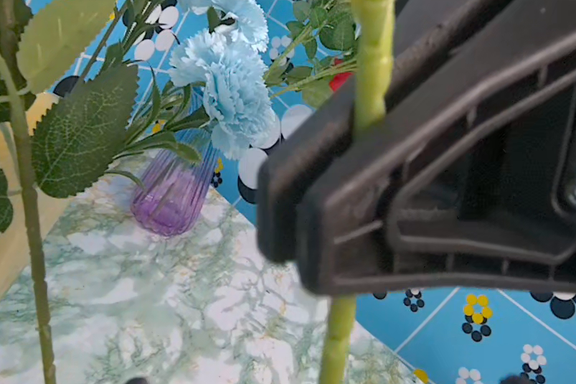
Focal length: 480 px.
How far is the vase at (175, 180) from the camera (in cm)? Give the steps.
Real size ≈ 9.6 cm
Edge pixels: (146, 169), (206, 193)
Size in the image = √((206 − 146)² + (193 − 169)²) = 65 px
Depth = focal length × real size / size in the image = 480 × 9.6 / 65 = 70.9 cm
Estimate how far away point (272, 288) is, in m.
0.79
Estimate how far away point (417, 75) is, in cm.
8.3
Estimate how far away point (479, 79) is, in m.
0.07
